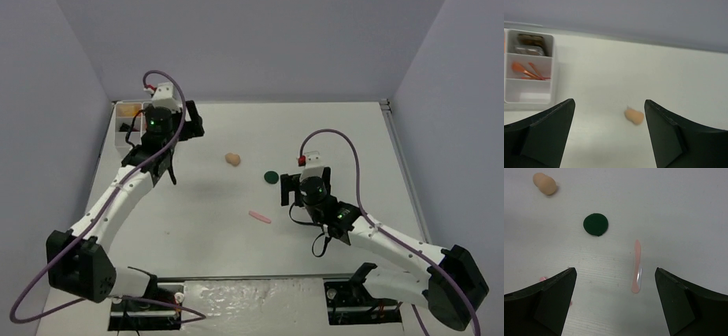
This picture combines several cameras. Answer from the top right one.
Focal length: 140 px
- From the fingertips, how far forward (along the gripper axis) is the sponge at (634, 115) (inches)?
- approx. 3.9 inches
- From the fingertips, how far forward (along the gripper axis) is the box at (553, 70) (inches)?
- approx. 5.8 inches
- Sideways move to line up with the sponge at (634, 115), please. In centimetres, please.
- right by 6.0 centimetres
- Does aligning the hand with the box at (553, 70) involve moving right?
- nope
